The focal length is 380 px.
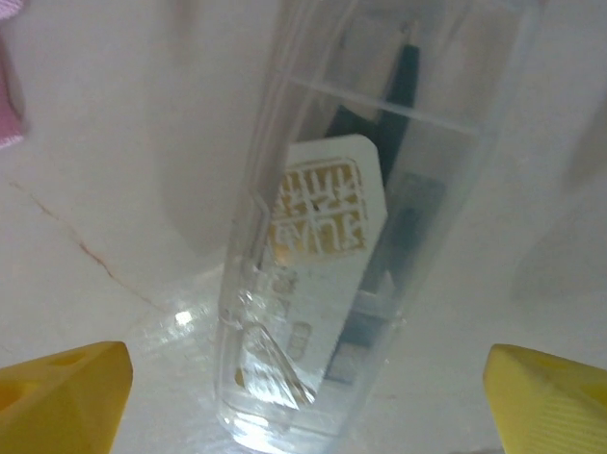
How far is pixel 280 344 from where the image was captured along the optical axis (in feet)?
0.322

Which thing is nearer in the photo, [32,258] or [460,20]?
[460,20]

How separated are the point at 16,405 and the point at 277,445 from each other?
0.082m

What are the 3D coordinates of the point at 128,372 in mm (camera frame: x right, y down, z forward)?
(-44, 37, 95)

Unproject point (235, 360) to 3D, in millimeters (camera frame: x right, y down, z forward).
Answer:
(-20, 39, 110)

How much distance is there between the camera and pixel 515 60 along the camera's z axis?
7.7 centimetres

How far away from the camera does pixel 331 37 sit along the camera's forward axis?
0.256ft

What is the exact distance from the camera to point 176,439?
14.4 centimetres

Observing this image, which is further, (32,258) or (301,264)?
(32,258)

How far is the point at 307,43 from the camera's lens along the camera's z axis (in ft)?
0.261

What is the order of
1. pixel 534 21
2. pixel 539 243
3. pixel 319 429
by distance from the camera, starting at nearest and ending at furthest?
pixel 534 21 → pixel 539 243 → pixel 319 429

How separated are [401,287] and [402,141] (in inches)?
1.57

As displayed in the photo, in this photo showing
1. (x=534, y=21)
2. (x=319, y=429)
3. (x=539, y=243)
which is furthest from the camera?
(x=319, y=429)

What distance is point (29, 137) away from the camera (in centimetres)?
9.5

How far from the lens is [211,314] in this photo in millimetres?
115

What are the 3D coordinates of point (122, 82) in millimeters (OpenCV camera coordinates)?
(-42, -34, 87)

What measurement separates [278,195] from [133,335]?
0.076 meters

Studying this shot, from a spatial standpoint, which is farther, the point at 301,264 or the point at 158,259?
the point at 158,259

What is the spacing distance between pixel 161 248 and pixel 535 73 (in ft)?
0.327

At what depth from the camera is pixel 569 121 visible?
0.081m

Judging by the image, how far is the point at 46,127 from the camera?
0.094 m

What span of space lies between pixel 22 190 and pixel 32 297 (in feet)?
0.125

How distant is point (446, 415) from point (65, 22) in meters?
0.152
